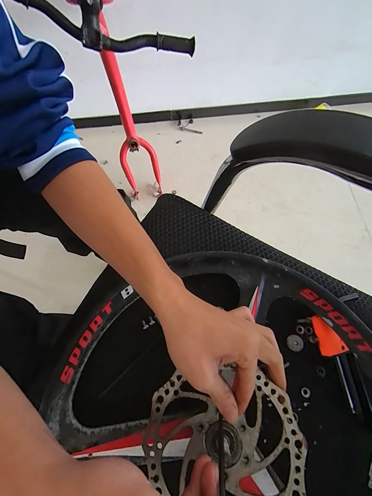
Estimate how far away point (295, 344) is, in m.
0.302
